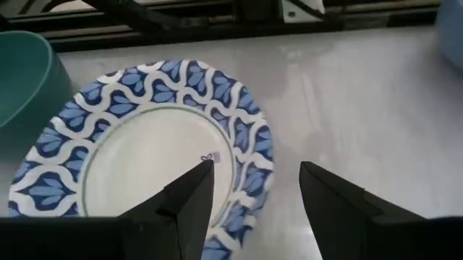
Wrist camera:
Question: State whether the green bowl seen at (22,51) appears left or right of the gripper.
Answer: left

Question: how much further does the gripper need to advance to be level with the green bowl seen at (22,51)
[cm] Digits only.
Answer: 17.7

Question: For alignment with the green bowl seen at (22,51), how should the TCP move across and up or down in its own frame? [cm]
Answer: left: 24.8; up: 4.9

